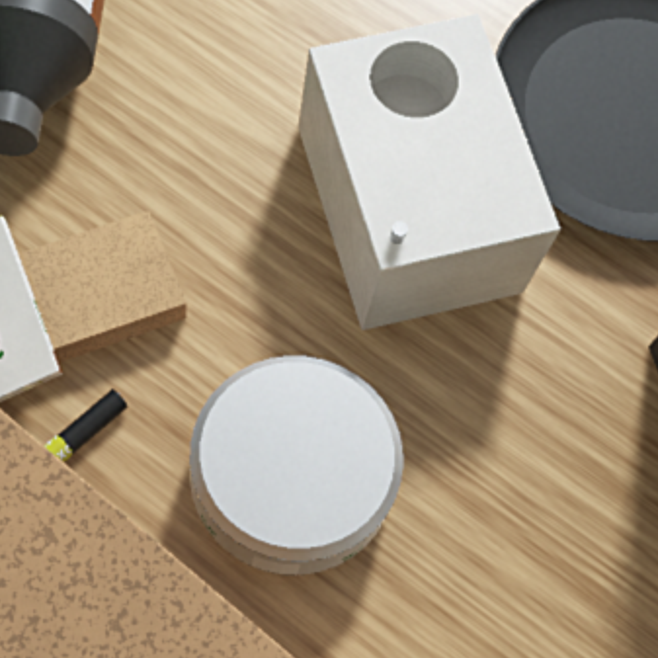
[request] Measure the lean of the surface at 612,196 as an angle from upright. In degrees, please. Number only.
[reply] 89
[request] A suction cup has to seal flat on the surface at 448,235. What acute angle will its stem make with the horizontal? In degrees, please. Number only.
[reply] 90
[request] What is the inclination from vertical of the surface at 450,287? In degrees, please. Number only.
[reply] 0
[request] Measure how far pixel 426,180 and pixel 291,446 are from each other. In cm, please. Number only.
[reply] 12.1
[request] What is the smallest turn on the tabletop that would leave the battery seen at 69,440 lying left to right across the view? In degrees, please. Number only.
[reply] 45
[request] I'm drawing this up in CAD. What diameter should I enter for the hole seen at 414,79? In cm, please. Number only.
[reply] 3.7
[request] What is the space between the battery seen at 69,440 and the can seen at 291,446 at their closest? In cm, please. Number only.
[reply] 3.2
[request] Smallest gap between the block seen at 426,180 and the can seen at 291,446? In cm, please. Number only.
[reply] 3.2
